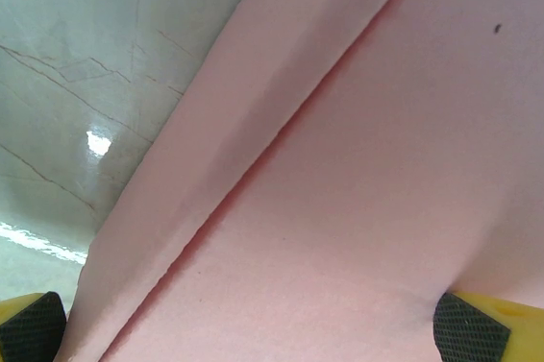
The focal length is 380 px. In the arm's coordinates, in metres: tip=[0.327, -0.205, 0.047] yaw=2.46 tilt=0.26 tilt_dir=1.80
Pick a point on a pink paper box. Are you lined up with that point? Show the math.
Pink paper box: pixel (352, 165)
Going straight down, the gripper lands at: (248, 311)
Offset right in the image ≈ 0.019 m
Offset up in the image ≈ 0.044 m
Image right, in the arm's axes = (cos(yaw), sin(yaw)) = (cos(2.46), sin(2.46)) = (-0.777, 0.630)
Image up, in the arm's axes = (-sin(yaw), cos(yaw)) = (-0.630, -0.777)
Move = offset right × image right + offset up × image up = 0.019 × (-0.777, 0.630) + 0.044 × (-0.630, -0.777) = (-0.042, -0.022) m
Target = tip + move = (0.327, -0.205) + (-0.042, -0.022) = (0.285, -0.227) m
Distance to move = √((-0.042)² + (-0.022)²) = 0.047 m
Lined up (within 0.02 m)? 0.047 ≥ 0.02, so no
